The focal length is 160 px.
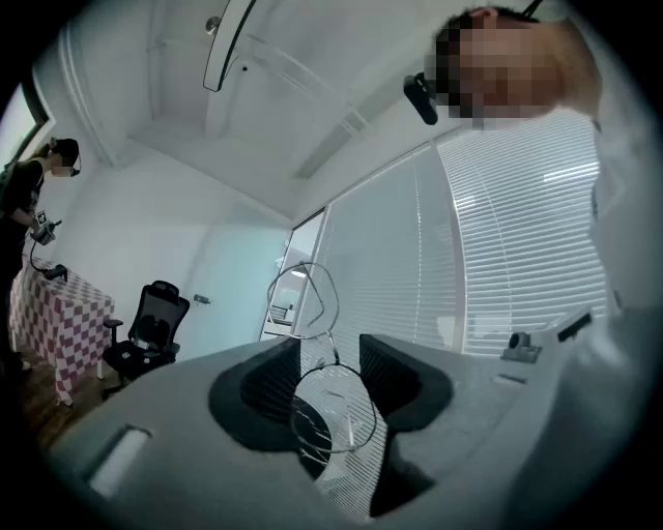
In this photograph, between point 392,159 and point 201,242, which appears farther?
point 201,242

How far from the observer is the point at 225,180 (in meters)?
2.054

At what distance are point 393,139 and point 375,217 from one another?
87.0 centimetres

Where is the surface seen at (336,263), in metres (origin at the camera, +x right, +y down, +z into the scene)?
(0.036, 0.010, 1.161)

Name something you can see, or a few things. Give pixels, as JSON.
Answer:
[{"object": "glasses", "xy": [332, 409]}]

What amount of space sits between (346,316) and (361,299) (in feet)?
0.439

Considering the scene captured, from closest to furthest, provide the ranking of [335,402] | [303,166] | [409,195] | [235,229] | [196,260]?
[335,402] → [409,195] → [196,260] → [235,229] → [303,166]

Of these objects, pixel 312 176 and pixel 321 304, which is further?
pixel 312 176

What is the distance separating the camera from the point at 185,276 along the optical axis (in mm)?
1527

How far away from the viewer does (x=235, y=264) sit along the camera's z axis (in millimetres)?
1959

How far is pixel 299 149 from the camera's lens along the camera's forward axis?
239.7cm

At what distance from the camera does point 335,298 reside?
1017 mm

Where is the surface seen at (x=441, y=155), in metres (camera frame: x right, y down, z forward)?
(0.675, -0.652, 0.731)

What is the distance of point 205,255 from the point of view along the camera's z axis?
5.678 feet

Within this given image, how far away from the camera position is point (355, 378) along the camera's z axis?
2.137 feet

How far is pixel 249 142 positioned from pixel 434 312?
11.624 feet

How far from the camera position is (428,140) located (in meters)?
0.846

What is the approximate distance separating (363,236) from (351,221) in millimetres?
246
